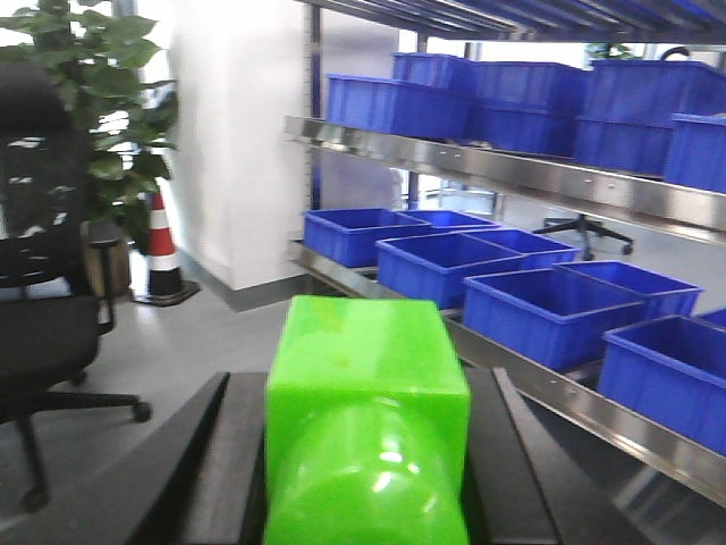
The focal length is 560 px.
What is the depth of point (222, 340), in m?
2.29
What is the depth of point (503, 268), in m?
1.95
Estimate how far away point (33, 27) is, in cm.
220.7
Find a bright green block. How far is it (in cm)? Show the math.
Position in the image: (365, 363)
Opposite edges: (265, 419), (467, 421)
Span in the image = √((467 − 265)² + (421 − 419)²) = 202 px
Real span ≈ 3.1 cm
Distance = focal length × real span / span in the image = 560 × 3.1 / 202 = 8.6 cm
